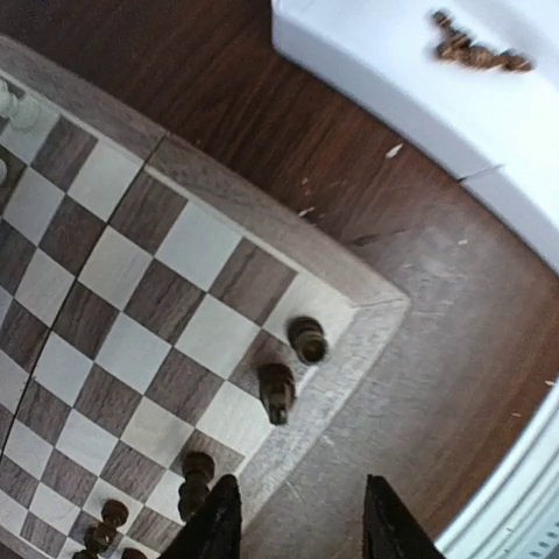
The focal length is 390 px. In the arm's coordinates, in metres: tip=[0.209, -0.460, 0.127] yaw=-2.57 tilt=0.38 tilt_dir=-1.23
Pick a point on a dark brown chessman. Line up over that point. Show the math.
Dark brown chessman: at (199, 466)
Where the gripper would land: (291, 418)
Gap right in the image ~ -0.044 m
Gap up in the image ~ -0.036 m
Image right, in the arm's axes = (cos(yaw), sin(yaw)) = (cos(-2.57), sin(-2.57)) = (-0.841, -0.541)
Image up, in the arm's axes = (-sin(yaw), cos(yaw)) = (0.541, -0.841)
Move = gap right * image right + gap up * image up = -0.044 * (-0.841, -0.541) + (-0.036) * (0.541, -0.841) = (0.018, 0.054) m
Goal = tip + move = (0.209, -0.460) + (0.018, 0.054) = (0.227, -0.406) m
Distance to move = sqrt(0.018**2 + 0.054**2) = 0.057 m
Lined up to begin with (within 0.02 m)? 0.057 >= 0.02, so no
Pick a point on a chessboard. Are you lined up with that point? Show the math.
Chessboard: at (138, 278)
Where the gripper would land: (291, 418)
Gap right in the image ~ -0.070 m
Gap up in the image ~ 0.054 m
Image right, in the arm's axes = (cos(yaw), sin(yaw)) = (cos(-2.57), sin(-2.57)) = (-0.841, -0.541)
Image up, in the arm's axes = (-sin(yaw), cos(yaw)) = (0.541, -0.841)
Move = gap right * image right + gap up * image up = -0.070 * (-0.841, -0.541) + 0.054 * (0.541, -0.841) = (0.088, -0.008) m
Goal = tip + move = (0.209, -0.460) + (0.088, -0.008) = (0.297, -0.468) m
Distance to move = sqrt(0.088**2 + (-0.008)**2) = 0.088 m
Lined up (within 0.02 m)? 0.088 >= 0.02, so no
